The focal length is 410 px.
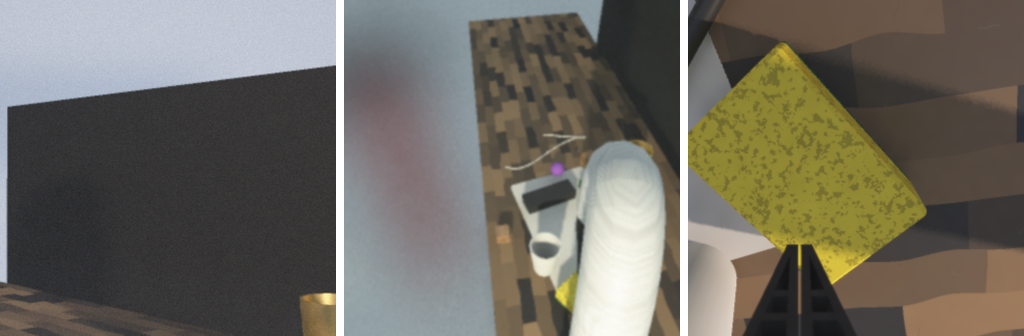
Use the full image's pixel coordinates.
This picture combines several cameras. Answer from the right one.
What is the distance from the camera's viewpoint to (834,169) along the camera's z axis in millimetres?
179

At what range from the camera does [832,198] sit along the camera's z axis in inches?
7.23

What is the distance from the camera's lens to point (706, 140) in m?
0.17

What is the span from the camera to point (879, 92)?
211 millimetres

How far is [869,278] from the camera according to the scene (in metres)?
0.25

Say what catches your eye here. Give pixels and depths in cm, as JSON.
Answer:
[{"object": "pen", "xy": [696, 28], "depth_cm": 18.0}, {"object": "sponge", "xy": [801, 165], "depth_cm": 17.7}]

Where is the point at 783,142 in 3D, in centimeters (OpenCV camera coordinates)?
(-3.1, -1.1, 17.2)

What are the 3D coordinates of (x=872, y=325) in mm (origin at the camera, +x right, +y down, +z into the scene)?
(10, 99, 263)

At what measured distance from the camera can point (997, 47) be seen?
210 mm

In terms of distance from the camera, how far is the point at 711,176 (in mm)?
174

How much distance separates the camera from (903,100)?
0.702 feet
